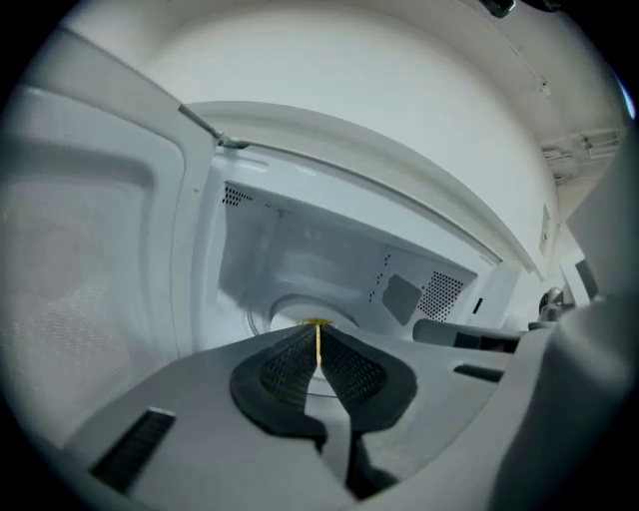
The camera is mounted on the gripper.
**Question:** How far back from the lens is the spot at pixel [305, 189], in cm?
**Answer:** About 10.4 cm

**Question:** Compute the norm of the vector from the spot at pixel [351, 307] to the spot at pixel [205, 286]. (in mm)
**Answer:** About 319 mm

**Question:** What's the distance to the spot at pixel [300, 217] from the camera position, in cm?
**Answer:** About 36.2 cm

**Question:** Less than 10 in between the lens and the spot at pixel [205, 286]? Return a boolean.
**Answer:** True

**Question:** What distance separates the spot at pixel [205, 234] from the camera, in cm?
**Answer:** About 10.7 cm

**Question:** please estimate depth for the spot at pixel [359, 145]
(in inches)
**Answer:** About 27.8 in

